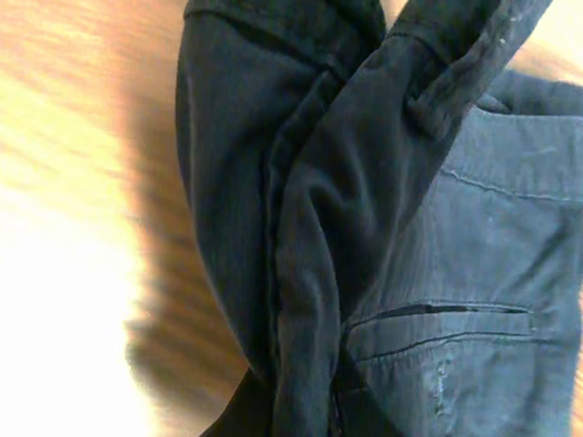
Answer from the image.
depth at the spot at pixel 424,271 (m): 0.220
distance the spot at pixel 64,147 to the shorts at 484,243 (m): 0.230
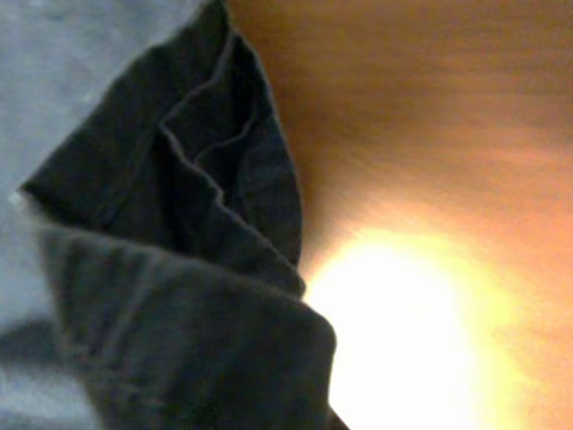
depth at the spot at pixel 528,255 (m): 0.123
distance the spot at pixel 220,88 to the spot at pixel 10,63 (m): 0.091
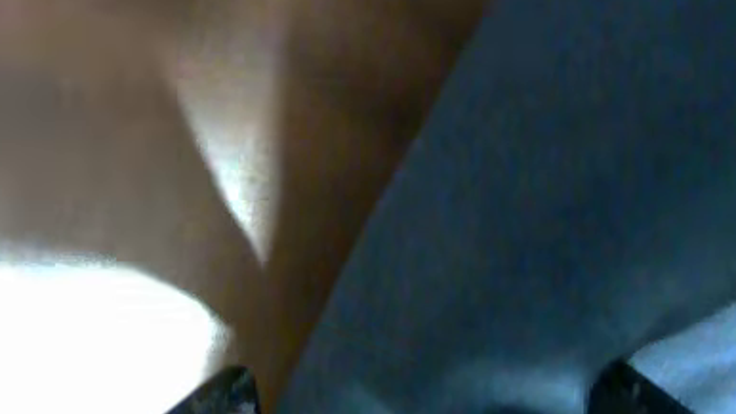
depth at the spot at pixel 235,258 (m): 0.103
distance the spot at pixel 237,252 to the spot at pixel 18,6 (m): 0.046
